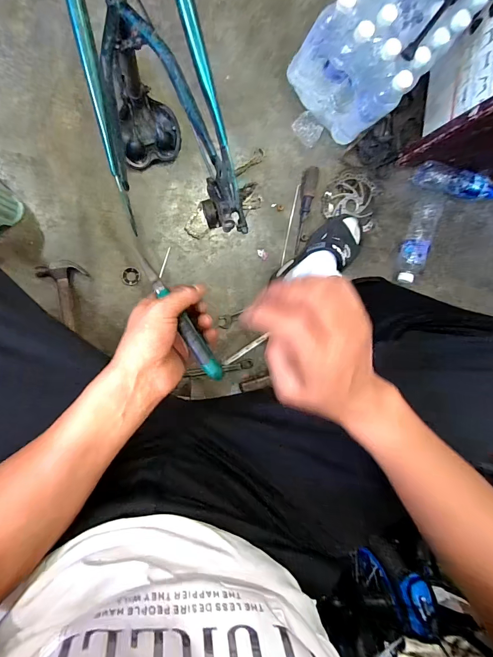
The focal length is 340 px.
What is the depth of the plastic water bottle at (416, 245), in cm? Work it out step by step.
Edge pixels: (434, 194), (403, 284)
Real size: about 24.4 cm
Size in the image = sqrt((434 - 403)^2 + (284 - 194)^2) = 95 px
Distance = focal length * real size / size in the image = 340 * 24.4 / 95 = 87.3 cm
